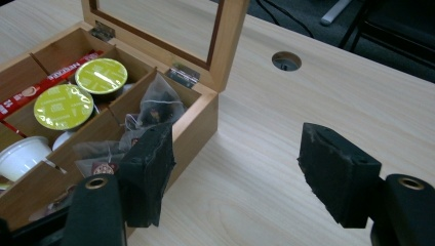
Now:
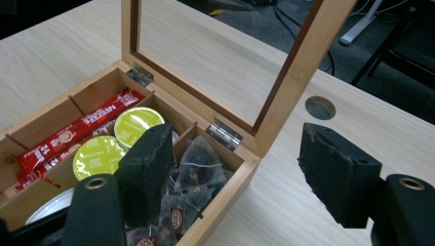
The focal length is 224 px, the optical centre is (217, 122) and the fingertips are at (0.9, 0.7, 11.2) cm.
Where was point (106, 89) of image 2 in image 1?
[70, 50]
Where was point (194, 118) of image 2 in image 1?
[154, 63]
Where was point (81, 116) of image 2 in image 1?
[46, 76]
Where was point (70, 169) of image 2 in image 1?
[32, 115]
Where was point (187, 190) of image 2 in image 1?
[149, 127]
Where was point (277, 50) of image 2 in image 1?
out of view
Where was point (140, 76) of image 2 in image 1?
[102, 34]
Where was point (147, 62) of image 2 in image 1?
[107, 17]
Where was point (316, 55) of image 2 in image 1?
out of view
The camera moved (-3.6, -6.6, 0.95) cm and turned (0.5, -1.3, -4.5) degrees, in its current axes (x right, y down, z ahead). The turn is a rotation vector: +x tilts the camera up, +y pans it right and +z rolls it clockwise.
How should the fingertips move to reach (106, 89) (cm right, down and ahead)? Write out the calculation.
In image 1: (70, 50)
Lens distortion: small
Without the rotation = (70, 50) rotated by (-0.5, 1.3, 4.5) degrees = (83, 42)
Parallax in y = 42 - 89 = -47 px
Pixels from centre = 42 - 122 = -80 px
Depth = (focal length · move down - pixels from centre · move ahead) / parallax = (224 · (-6.6) - (-80) · 0.95) / (-47) = (-1478.4 - (-76)) / (-47) = -1402.4 / (-47) = 29.8 cm
Right of the camera = (x - centre x) · depth / focal length = (106 - 217) · 29.8 / 224 = -14.8 cm
Down from the camera = (y - centre y) · depth / focal length = (89 - 122) · 29.8 / 224 = -4.4 cm
From the fingertips = (right, down, depth) - fingertips = (-14.8, -4.4, 29.8) - (0.9, 0.7, 11.2) = (-15.7, -5.1, 18.6) cm
Between the fingers? no
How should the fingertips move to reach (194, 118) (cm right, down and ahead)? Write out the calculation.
In image 1: (154, 63)
Lens distortion: small
Without the rotation = (154, 63) rotated by (-0.5, 1.3, 4.5) degrees = (164, 61)
Parallax in y = 61 - 118 = -57 px
Pixels from centre = 61 - 122 = -61 px
Depth = (focal length · move down - pixels from centre · move ahead) / parallax = (224 · (-6.6) - (-61) · 0.95) / (-57) = (-1478.4 - (-57.95)) / (-57) = -1420.45 / (-57) = 24.9 cm
Right of the camera = (x - centre x) · depth / focal length = (194 - 217) · 24.9 / 224 = -2.6 cm
Down from the camera = (y - centre y) · depth / focal length = (118 - 122) · 24.9 / 224 = -0.4 cm
From the fingertips = (right, down, depth) - fingertips = (-2.6, -0.4, 24.9) - (0.9, 0.7, 11.2) = (-3.5, -1.1, 13.7) cm
Between the fingers? no
